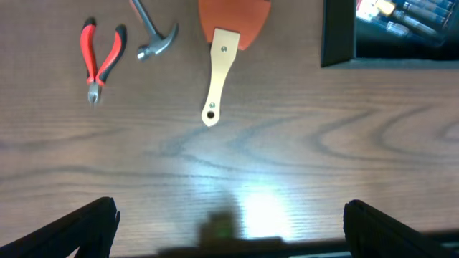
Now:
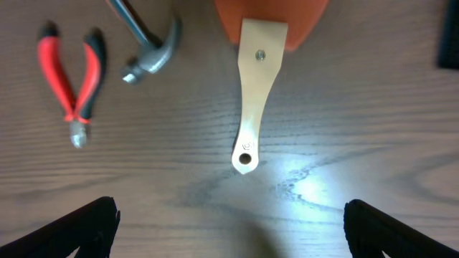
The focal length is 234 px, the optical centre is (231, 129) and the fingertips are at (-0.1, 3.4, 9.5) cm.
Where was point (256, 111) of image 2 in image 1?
[219, 83]
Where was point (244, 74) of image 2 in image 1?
[213, 60]
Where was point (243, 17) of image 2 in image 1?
[215, 27]
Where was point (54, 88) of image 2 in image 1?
[86, 59]
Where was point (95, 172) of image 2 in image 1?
[97, 125]
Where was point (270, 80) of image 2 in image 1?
[229, 64]
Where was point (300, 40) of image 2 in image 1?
[247, 44]
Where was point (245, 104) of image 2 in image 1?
[213, 78]
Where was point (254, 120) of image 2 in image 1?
[218, 89]
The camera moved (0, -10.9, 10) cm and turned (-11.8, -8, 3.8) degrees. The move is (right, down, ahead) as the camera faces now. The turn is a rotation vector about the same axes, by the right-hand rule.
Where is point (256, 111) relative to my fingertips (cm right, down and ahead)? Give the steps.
Same point in image 1: (219, 83)
Lens distortion: small
With the camera's turn undone = (219, 83) rotated by (11.8, 8, -3.8) degrees = (247, 30)
Shift in y = 30 - 111 = -81 px
Pixels from centre = 30 - 129 = -99 px
Depth = (focal length * move down - pixels from centre * move ahead) / shift = (234 * (-10.9) - (-99) * 10) / (-81) = (-2550.6 - (-990)) / (-81) = -1560.6 / (-81) = 19.3 cm
Right of the camera = (x - centre x) * depth / focal length = (256 - 231) * 19.3 / 234 = 2.1 cm
Down from the camera = (y - centre y) * depth / focal length = (111 - 129) * 19.3 / 234 = -1.5 cm
Offset = (right, down, depth) - fingertips = (2.1, -1.5, 19.3) - (-0.1, 3.4, 9.5) = (2.2, -4.9, 9.8) cm
If I closed now, would that point be between the fingertips? no
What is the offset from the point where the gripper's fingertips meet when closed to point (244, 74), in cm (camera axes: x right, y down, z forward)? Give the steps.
Same point in image 1: (213, 60)
Lens distortion: small
With the camera's turn undone = (213, 60) rotated by (11.8, 8, -3.8) degrees = (239, 4)
Shift in y = 4 - 74 = -70 px
Pixels from centre = 4 - 129 = -125 px
Depth = (focal length * move down - pixels from centre * move ahead) / shift = (234 * (-10.9) - (-125) * 10) / (-70) = (-2550.6 - (-1250)) / (-70) = -1300.6 / (-70) = 18.6 cm
Right of the camera = (x - centre x) * depth / focal length = (244 - 231) * 18.6 / 234 = 1.0 cm
Down from the camera = (y - centre y) * depth / focal length = (74 - 129) * 18.6 / 234 = -4.4 cm
Offset = (right, down, depth) - fingertips = (1.0, -4.4, 18.6) - (-0.1, 3.4, 9.5) = (1.1, -7.8, 9.1) cm
If I closed now, would that point be between the fingertips? no
